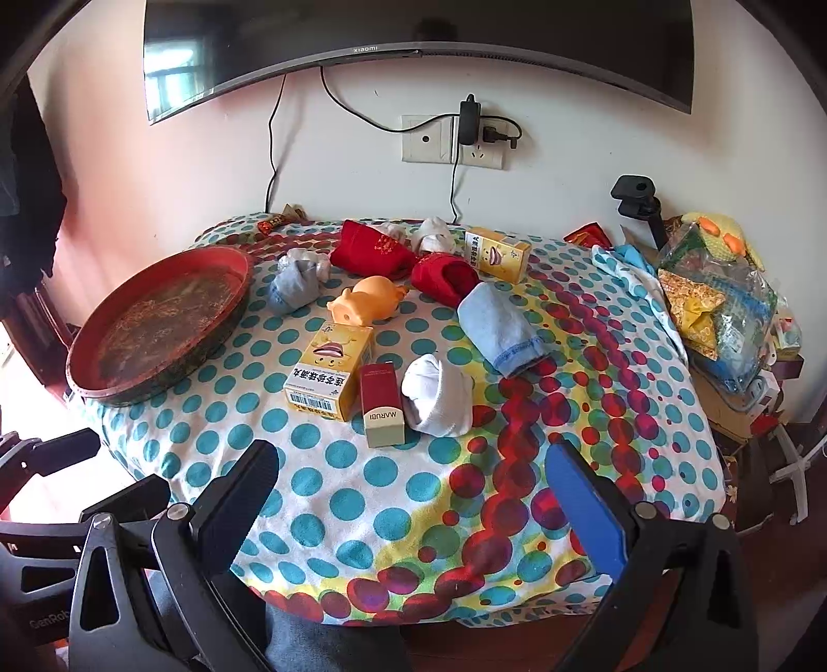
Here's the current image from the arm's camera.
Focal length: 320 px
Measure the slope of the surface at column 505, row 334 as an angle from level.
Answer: 20 degrees
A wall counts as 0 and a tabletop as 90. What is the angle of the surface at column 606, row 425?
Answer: 90 degrees
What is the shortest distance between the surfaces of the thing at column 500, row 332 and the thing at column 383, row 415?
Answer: 9 cm
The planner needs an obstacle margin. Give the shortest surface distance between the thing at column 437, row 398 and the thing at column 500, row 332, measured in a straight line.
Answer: 4 cm
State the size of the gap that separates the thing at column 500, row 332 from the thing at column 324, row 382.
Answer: 9 cm
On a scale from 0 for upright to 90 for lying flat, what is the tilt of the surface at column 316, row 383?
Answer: 88 degrees
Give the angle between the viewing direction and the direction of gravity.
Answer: 49 degrees
